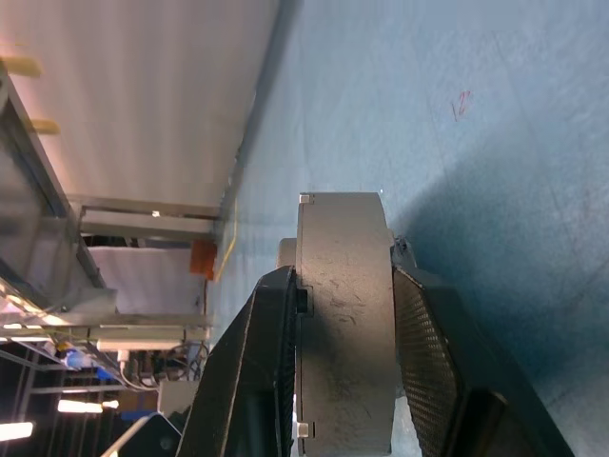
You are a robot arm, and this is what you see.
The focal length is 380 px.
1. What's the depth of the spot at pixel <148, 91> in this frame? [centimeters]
69.5 cm
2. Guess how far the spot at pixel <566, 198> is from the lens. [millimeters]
97 mm
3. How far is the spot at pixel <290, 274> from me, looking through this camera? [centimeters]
9.0 cm
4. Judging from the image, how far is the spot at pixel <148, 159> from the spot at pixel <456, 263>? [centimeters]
84.1 cm
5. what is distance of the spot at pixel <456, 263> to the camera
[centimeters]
13.6 cm
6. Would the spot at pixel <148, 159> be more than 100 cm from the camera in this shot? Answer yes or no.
No
